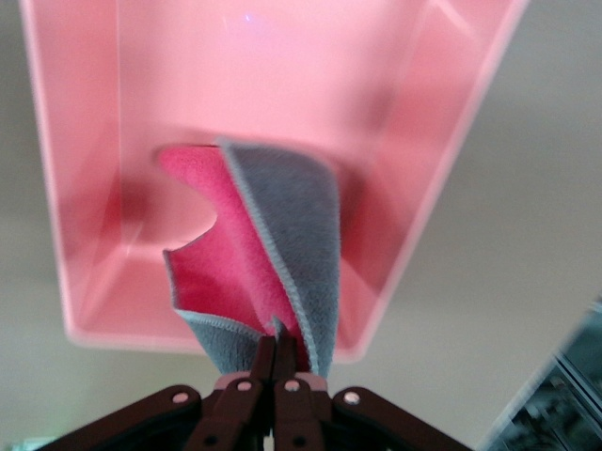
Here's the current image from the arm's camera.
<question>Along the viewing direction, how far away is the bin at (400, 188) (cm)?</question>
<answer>From where the picture was taken, the bin at (400, 188) is about 28.1cm away.</answer>
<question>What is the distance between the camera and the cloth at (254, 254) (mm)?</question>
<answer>In camera coordinates, the cloth at (254, 254) has a depth of 200mm.</answer>
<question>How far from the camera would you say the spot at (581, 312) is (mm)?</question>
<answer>The spot at (581, 312) has a depth from the camera of 489mm.</answer>
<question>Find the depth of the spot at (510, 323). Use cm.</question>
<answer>The spot at (510, 323) appears at a camera distance of 48.5cm.</answer>
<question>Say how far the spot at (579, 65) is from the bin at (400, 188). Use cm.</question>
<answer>The real-world distance between the spot at (579, 65) and the bin at (400, 188) is approximately 20.0cm.</answer>
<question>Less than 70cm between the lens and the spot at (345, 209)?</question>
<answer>Yes.</answer>
